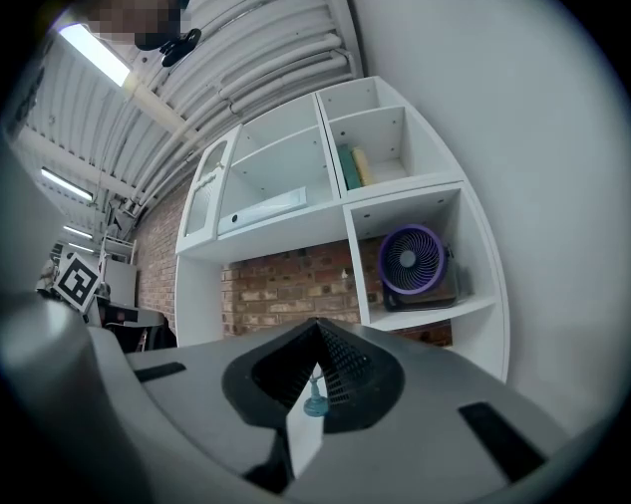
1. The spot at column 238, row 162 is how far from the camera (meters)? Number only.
0.517
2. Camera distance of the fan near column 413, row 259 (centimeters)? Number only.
28.5
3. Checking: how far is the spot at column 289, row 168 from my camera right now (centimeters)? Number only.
58.8
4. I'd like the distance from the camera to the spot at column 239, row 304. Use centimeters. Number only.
74.8
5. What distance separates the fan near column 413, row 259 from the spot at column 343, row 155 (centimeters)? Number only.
37.9
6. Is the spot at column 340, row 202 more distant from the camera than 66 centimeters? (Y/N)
N.
